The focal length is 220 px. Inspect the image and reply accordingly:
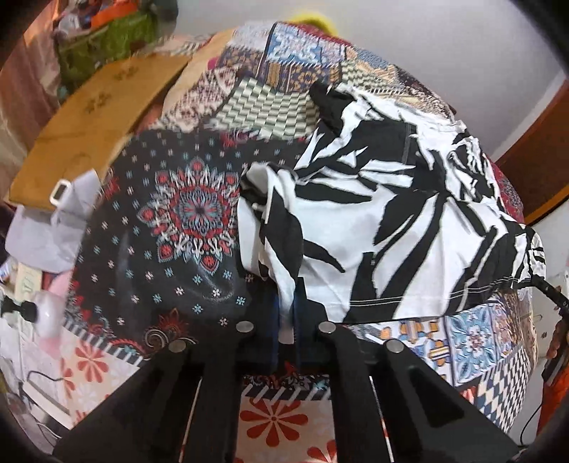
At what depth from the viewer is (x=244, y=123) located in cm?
27.4

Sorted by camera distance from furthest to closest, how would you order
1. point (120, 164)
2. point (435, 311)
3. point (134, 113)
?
point (134, 113)
point (120, 164)
point (435, 311)

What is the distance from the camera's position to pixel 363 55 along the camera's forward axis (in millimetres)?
472

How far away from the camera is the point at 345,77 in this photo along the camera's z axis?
1.261 ft

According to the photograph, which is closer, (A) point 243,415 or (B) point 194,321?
(A) point 243,415

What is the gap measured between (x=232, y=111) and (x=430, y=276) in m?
0.322

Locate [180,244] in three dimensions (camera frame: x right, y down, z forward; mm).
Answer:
(-79, 11, 154)

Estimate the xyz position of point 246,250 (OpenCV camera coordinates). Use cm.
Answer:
(-2.6, 1.4, 14.4)

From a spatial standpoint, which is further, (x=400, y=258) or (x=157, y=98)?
(x=157, y=98)

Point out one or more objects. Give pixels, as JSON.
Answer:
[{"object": "black-and-white garment", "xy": [384, 213]}]

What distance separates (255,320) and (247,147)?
0.195 metres

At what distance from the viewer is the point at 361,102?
0.891ft

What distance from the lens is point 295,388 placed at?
0.355ft

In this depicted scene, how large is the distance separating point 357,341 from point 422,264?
89 mm

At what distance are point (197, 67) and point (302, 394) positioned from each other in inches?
21.53

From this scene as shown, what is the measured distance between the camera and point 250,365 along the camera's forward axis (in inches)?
2.38

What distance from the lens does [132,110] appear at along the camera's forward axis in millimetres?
295

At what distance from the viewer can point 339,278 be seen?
129 millimetres
